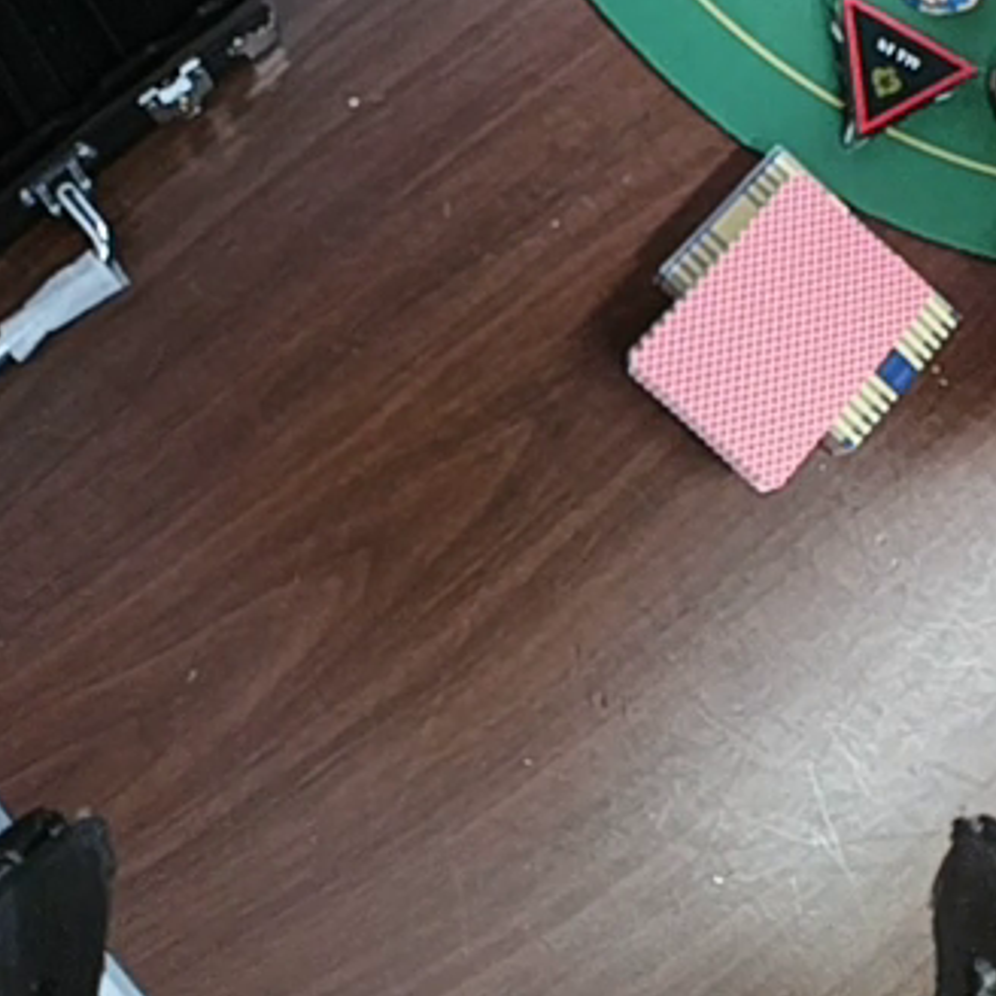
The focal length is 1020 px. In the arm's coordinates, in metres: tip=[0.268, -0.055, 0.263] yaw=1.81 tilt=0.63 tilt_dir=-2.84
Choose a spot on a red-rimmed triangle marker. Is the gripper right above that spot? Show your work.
Red-rimmed triangle marker: at (900, 65)
Going straight down, the gripper lands at: (543, 659)
Gap right in the picture ~ 0.139 m
Gap up in the picture ~ 0.218 m
Picture right, in the arm's axes = (cos(yaw), sin(yaw)) = (cos(1.81), sin(1.81)) = (-0.237, 0.972)
Picture up, in the arm's axes = (-sin(yaw), cos(yaw)) = (-0.972, -0.237)
Move = gap right * picture right + gap up * picture up = 0.139 * (-0.237, 0.972) + 0.218 * (-0.972, -0.237) = (-0.245, 0.083) m
New position = tip + move = (0.268, -0.055) + (-0.245, 0.083) = (0.023, 0.028) m
Length of the move = sqrt((-0.245)**2 + 0.083**2) = 0.259 m
Lined up (within 0.02 m)? 0.259 >= 0.02, so no
